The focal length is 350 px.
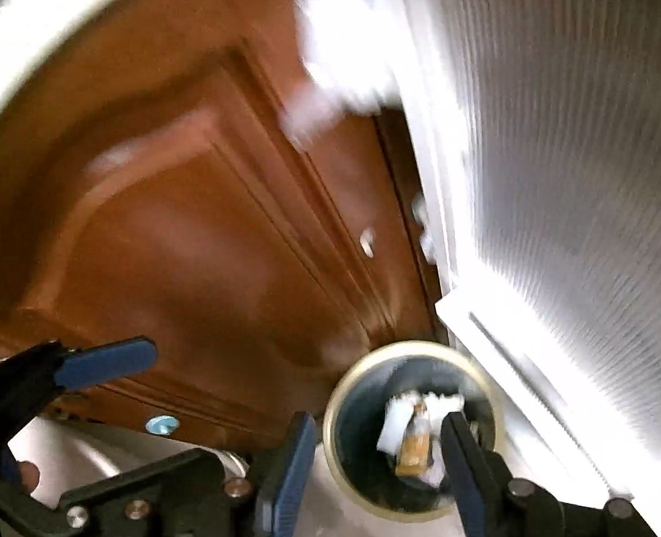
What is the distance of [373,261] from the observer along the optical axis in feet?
1.086

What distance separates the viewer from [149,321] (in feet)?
0.801

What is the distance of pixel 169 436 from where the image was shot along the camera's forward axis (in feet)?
1.153

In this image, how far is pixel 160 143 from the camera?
16.6 cm

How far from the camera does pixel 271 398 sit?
41.8 cm

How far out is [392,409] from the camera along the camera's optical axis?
0.526 meters

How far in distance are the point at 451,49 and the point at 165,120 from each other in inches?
5.52

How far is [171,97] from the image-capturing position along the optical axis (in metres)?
0.152

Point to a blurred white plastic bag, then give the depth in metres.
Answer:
[336, 79], 0.156 metres

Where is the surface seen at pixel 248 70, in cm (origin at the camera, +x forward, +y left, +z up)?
(16.2, 4.7, 10.7)

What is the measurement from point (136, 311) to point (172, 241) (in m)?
0.065

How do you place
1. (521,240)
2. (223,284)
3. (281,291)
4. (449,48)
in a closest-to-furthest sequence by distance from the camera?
(449,48)
(521,240)
(223,284)
(281,291)

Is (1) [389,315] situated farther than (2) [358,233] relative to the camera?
Yes

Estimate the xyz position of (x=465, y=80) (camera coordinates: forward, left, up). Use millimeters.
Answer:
(124, -53, 82)

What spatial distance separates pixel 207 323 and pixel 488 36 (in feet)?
0.897

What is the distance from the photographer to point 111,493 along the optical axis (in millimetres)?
68

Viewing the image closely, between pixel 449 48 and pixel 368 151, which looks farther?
pixel 368 151

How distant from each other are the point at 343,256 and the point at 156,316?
6.52 inches
